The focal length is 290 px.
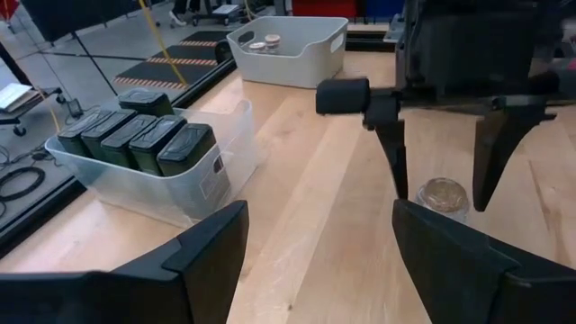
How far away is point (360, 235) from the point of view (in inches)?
10.61

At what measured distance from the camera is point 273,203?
31.3cm

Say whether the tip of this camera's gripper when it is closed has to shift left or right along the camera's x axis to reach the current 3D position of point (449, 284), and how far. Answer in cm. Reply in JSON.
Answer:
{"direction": "right", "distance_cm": 2.9}

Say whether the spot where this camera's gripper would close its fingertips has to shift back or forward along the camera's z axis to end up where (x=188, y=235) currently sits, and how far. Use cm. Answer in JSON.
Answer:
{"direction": "back", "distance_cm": 3.4}

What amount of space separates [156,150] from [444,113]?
0.37 meters

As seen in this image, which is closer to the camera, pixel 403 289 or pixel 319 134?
pixel 403 289

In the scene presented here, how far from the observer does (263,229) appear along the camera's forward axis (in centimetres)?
28.7

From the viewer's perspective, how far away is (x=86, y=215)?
33.0 cm

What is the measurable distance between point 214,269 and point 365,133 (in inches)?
13.56

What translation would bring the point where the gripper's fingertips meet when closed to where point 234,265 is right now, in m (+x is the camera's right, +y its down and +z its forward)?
(-0.028, 0.012, -0.018)

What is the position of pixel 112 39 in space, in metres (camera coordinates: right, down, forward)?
(-2.598, -1.845, 4.228)

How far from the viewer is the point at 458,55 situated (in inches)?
6.45

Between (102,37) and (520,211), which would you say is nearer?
(520,211)

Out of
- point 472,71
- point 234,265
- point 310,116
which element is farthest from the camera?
point 310,116

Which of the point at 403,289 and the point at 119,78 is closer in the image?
the point at 403,289

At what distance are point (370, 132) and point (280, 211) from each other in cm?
17.1

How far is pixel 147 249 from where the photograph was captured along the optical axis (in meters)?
0.28

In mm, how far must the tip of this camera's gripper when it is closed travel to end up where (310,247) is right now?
166

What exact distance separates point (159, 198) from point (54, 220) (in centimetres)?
16.2

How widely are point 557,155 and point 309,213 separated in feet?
0.94

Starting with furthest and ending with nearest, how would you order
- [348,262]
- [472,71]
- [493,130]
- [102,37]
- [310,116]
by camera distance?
[102,37] > [310,116] > [348,262] > [493,130] > [472,71]

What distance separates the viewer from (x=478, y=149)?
0.742 feet

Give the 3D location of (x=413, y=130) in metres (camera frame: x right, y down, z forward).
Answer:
(0.162, -0.045, 0.382)

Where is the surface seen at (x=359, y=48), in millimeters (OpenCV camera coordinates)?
(146, -247, 615)

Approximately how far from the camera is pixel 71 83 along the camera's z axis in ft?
10.12

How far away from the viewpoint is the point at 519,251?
6.5 cm

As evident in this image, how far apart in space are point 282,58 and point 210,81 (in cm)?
16.7
